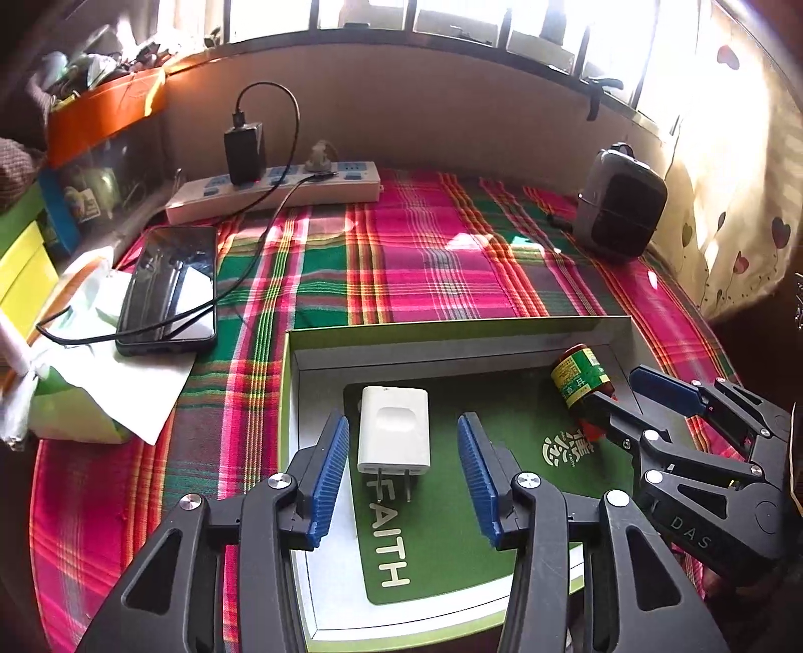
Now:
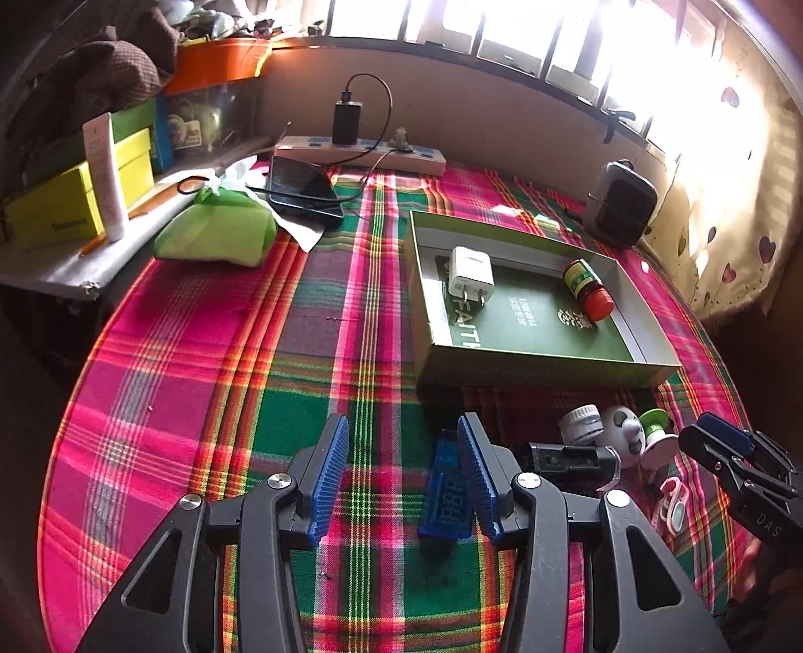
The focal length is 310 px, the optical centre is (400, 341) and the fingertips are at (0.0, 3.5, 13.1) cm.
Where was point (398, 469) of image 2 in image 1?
out of view
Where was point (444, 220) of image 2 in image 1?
[354, 331]
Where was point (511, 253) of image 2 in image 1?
[468, 352]
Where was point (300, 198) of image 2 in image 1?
[157, 327]
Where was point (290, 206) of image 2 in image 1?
[144, 345]
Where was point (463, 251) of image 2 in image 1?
[381, 397]
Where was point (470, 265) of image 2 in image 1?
[388, 429]
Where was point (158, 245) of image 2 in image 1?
[34, 429]
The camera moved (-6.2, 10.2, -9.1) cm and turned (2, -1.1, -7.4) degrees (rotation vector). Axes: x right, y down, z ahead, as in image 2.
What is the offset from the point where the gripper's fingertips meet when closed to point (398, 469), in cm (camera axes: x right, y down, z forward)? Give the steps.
Match in image 1: out of view, so can't triangulate
Depth by eye ~ 14.4 cm
Right of the camera ~ -0.1 cm
Down from the camera ~ 6.3 cm
Offset = (right, down, depth) - fingertips = (-0.1, 6.3, 14.4) - (0.0, 3.5, 13.1) = (-0.1, 2.8, 1.3) cm
Between the fingers? no
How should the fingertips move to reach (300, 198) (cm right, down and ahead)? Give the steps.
Match in image 1: (157, 327)
Lens distortion: too large to triangulate
Depth by eye ~ 23.8 cm
Right of the camera ~ -8.7 cm
Down from the camera ~ -12.4 cm
Offset = (right, down, depth) - fingertips = (-8.7, -12.4, 23.8) - (0.0, 3.5, 13.1) = (-8.7, -15.9, 10.7) cm
Between the fingers? no
